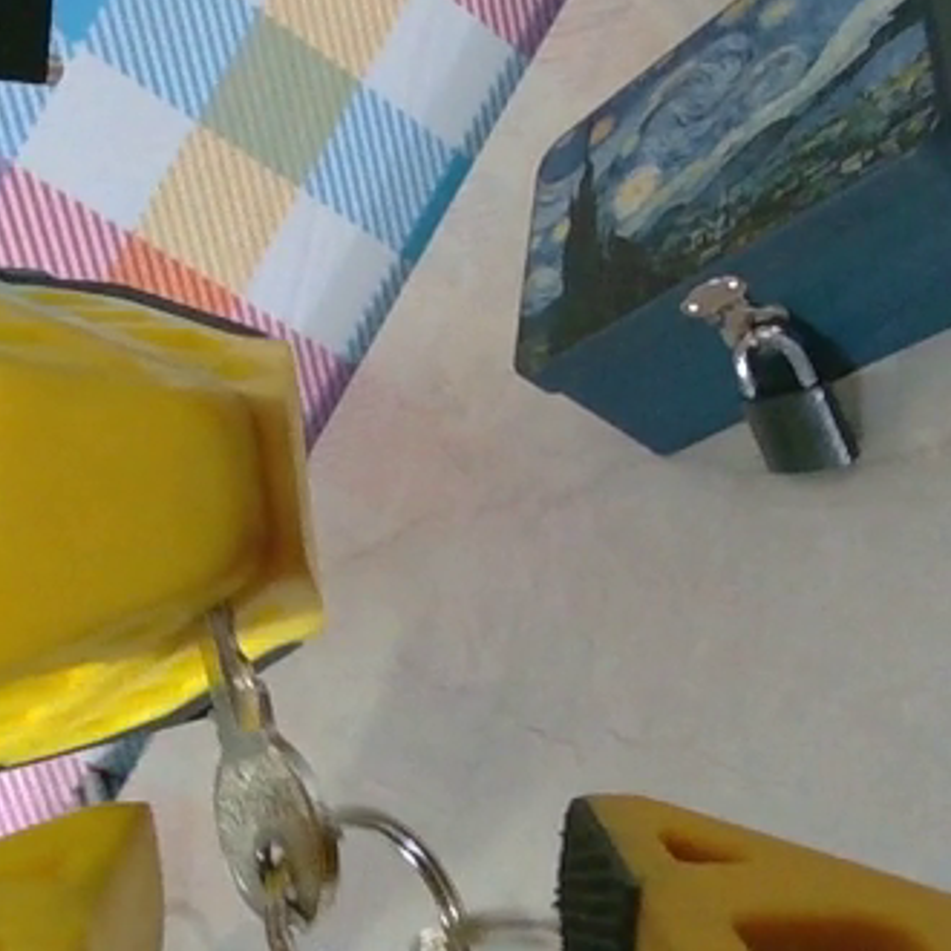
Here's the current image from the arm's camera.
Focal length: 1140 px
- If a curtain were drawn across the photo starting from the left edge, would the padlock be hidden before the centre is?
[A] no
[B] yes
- A
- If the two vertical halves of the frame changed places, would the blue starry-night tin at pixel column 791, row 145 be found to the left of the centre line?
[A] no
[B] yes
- B
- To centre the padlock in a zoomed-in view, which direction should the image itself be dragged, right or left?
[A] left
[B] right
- A
